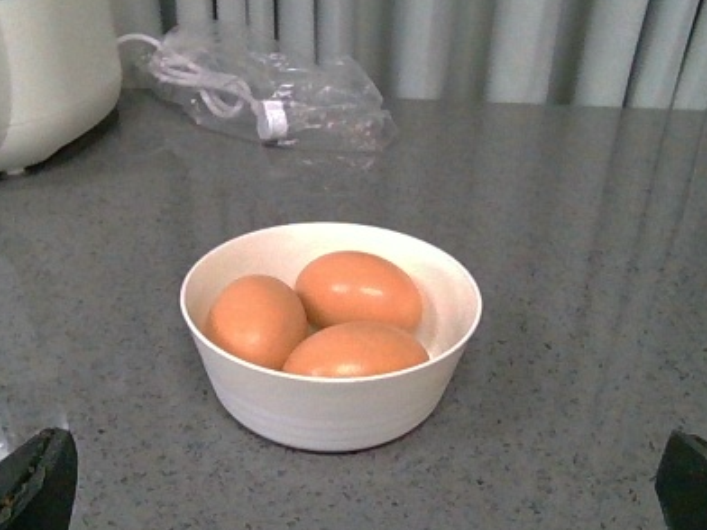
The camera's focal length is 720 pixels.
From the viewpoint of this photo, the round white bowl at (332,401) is 243 millimeters away.
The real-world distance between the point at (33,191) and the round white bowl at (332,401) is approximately 323 millimeters.
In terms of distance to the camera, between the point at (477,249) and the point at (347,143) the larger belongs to the point at (347,143).
